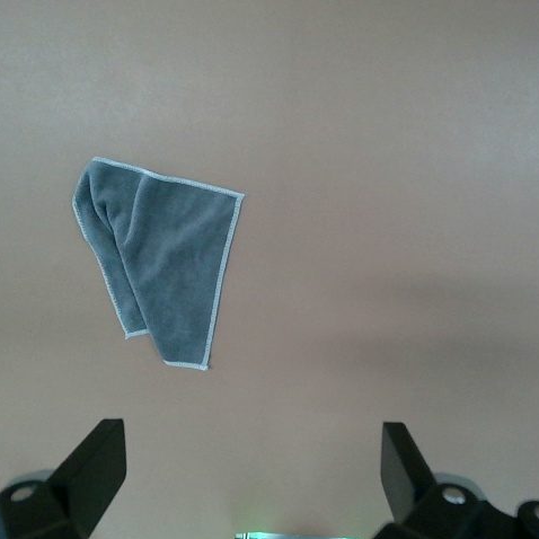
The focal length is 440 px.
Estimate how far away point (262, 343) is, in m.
0.590
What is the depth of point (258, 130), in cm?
52.7
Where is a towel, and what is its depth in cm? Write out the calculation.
Pixel: (157, 231)
Endpoints: (129, 336), (162, 176)
Size in pixels = √((162 − 129)² + (336 − 176)²) = 163 px
Real size ≈ 21.7 cm
Distance = focal length × real size ÷ size in pixels = 440 × 21.7 ÷ 163 = 58.6 cm
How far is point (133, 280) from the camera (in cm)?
56.5
